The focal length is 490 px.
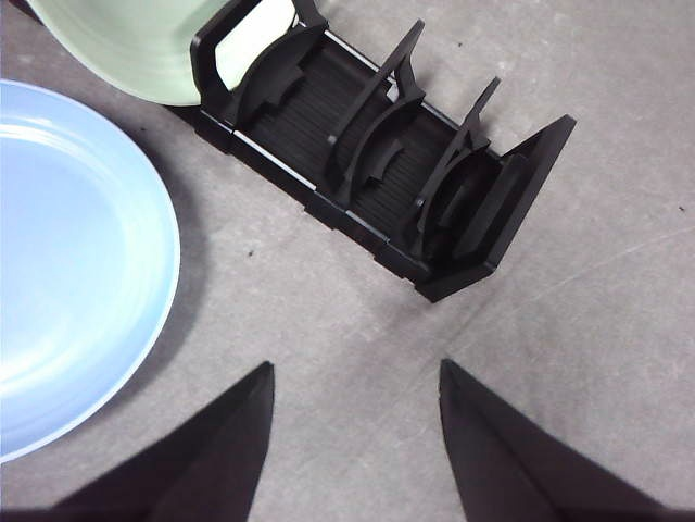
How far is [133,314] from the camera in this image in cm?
27.0

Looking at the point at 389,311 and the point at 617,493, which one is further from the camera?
the point at 389,311

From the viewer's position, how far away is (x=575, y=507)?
0.066 metres

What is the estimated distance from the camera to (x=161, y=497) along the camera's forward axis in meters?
0.069

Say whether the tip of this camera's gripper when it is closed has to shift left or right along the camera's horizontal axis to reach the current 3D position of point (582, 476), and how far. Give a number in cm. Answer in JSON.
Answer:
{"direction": "right", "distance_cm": 3.2}

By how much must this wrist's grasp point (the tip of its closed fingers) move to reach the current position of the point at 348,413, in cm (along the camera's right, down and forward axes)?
(-0.6, 6.1, 16.6)

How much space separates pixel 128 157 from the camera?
272mm

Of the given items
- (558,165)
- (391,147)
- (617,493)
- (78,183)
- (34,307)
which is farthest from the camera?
(558,165)

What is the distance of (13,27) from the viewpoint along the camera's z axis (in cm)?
30.0

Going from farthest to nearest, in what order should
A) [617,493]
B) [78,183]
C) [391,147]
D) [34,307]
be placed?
1. [391,147]
2. [78,183]
3. [34,307]
4. [617,493]

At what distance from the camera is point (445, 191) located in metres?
0.326

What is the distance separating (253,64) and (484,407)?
26.8 cm

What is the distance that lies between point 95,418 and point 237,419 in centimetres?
20.5

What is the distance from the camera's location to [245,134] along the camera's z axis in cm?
30.1

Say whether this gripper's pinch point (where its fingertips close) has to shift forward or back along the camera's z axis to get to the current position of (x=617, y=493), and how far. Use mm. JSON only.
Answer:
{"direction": "back", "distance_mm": 54}

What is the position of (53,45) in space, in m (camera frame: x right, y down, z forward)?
(-0.188, -0.133, 0.305)

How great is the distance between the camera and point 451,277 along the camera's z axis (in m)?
0.281

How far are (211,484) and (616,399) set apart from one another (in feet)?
1.085

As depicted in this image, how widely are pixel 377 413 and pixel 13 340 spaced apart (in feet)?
0.656

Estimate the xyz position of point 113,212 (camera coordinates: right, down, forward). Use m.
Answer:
(-0.140, -0.027, 0.283)

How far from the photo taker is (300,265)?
1.003 feet

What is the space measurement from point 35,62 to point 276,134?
0.492 ft

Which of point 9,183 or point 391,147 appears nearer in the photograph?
point 9,183

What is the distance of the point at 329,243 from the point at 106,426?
16.0cm

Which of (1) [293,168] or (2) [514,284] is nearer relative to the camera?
(1) [293,168]

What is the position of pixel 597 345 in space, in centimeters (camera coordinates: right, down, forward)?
(17.0, 6.0, 34.6)

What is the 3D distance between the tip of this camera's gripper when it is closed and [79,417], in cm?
17.3
